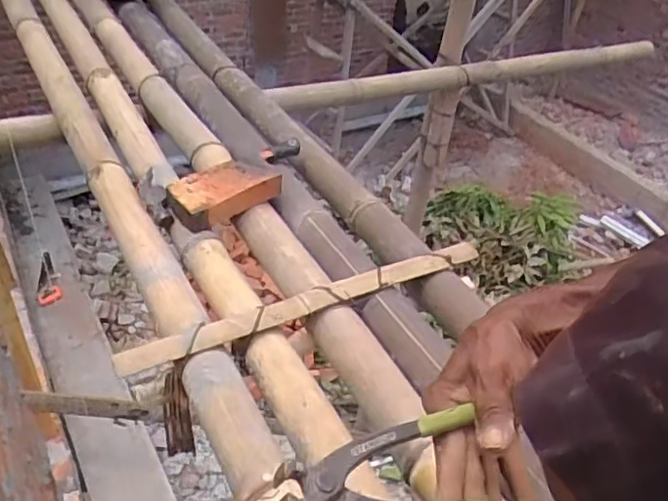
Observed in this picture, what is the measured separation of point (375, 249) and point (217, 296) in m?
0.25

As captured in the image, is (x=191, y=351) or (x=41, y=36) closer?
(x=191, y=351)

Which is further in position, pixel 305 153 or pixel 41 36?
pixel 41 36

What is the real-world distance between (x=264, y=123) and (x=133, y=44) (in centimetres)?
48.9

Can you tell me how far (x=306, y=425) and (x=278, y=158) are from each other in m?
0.54

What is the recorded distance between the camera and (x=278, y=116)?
1.23 m

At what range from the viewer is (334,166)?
1.04m

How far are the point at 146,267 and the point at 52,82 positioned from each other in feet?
2.40

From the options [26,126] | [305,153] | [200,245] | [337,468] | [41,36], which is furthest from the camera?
[41,36]

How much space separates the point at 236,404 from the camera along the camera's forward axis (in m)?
0.64

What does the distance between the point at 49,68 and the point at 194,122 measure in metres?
0.41

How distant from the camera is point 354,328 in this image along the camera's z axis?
0.74m

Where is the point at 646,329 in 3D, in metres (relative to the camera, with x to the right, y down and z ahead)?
(0.087, 0.022, 0.170)

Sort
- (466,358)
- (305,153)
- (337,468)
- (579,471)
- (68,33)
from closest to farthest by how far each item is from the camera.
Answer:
1. (579,471)
2. (337,468)
3. (466,358)
4. (305,153)
5. (68,33)

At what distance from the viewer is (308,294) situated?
76.3 cm

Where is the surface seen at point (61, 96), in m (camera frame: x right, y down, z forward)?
(-0.571, -0.322, 1.280)

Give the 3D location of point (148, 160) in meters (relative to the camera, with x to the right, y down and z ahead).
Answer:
(-0.325, -0.156, 1.069)

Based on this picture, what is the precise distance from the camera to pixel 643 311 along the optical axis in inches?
6.87

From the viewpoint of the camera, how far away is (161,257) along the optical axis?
0.81 metres

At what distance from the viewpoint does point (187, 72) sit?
1359 millimetres

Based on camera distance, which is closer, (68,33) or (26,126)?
(26,126)

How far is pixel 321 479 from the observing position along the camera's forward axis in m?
0.36

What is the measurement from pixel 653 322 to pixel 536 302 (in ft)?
1.05
